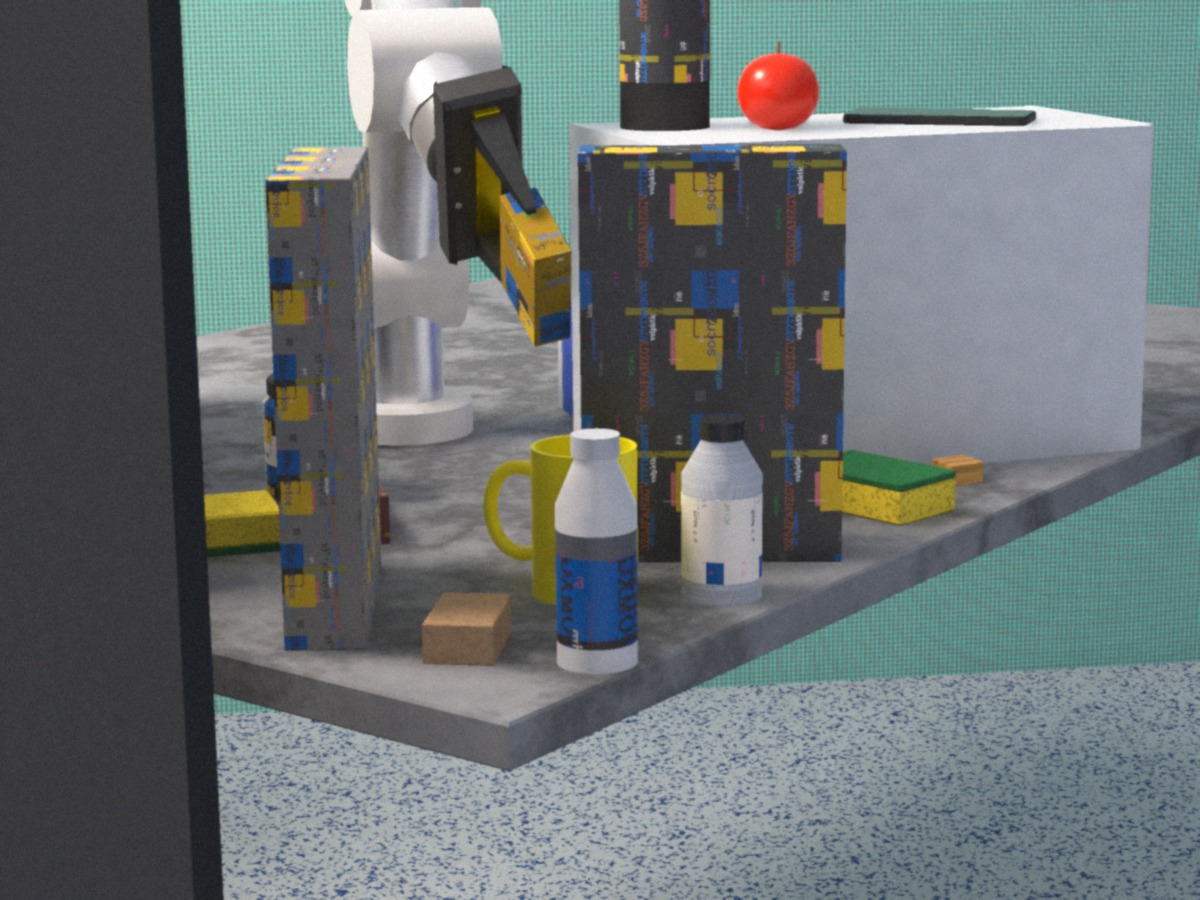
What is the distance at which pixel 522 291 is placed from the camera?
1.674m

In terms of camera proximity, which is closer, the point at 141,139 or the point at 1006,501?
the point at 141,139

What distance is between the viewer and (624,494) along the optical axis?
4.710ft

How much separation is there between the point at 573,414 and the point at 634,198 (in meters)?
0.483

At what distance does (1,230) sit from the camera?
1.151m

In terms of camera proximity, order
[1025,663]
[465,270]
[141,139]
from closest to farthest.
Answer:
[141,139] < [465,270] < [1025,663]

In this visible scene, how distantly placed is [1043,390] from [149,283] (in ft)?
3.516

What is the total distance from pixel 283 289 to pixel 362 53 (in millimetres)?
415

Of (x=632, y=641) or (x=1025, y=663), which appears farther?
(x=1025, y=663)

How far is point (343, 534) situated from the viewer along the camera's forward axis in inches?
58.38

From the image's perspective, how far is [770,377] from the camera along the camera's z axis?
1.663 meters

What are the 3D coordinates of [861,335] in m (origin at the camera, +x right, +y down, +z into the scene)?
(0.213, -0.093, 1.930)

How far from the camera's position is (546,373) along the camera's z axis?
2.398 meters

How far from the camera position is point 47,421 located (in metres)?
1.156

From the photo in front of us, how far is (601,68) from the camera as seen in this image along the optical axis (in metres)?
3.946

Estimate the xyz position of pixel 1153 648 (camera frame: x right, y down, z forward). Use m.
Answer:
(1.009, 0.362, 4.313)

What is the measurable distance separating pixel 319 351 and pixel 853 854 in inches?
85.67

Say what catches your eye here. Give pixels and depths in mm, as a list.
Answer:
- bottle (721, 517): 1572 mm
- phone (940, 116): 1989 mm
